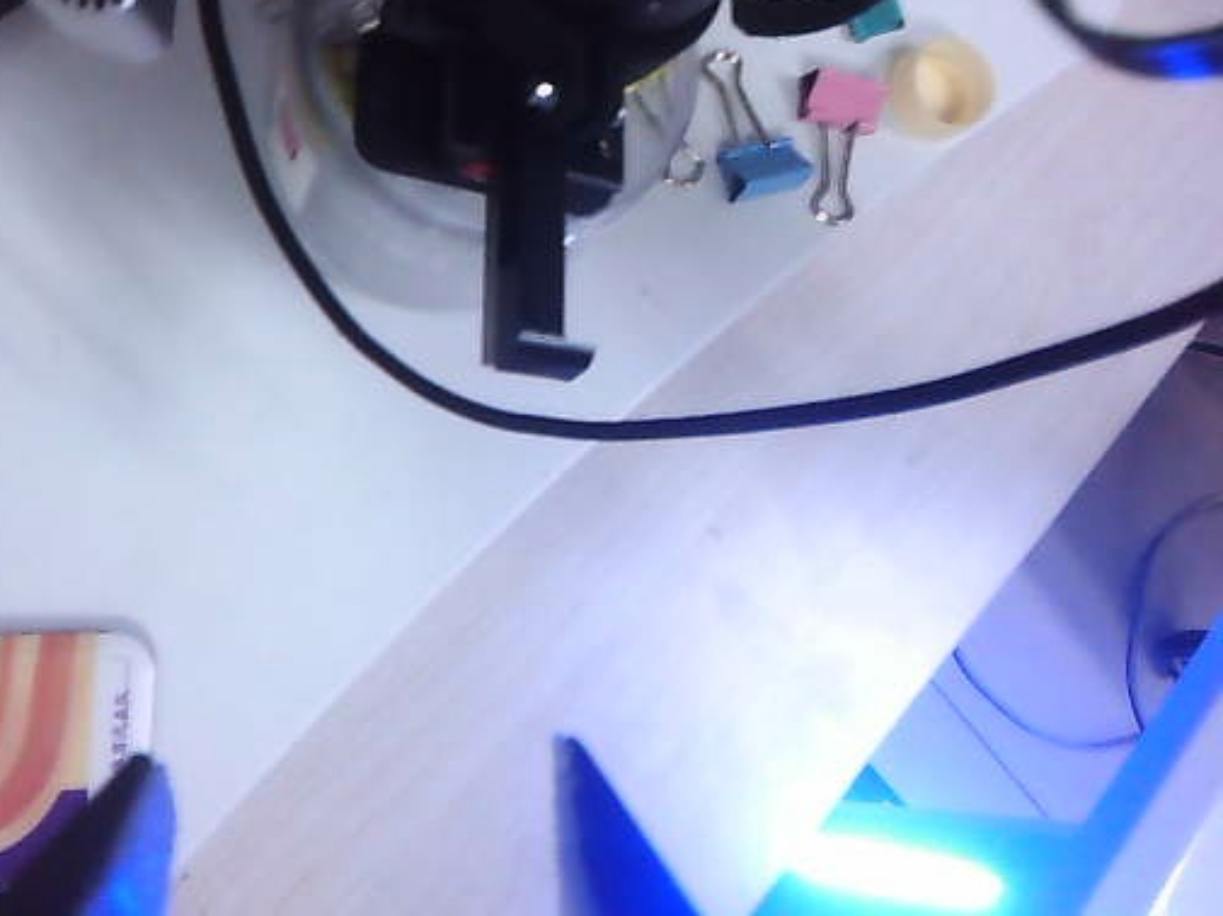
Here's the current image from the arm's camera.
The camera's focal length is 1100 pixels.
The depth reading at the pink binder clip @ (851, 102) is 36.0 centimetres.
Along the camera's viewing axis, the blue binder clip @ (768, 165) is 34.4 centimetres out.
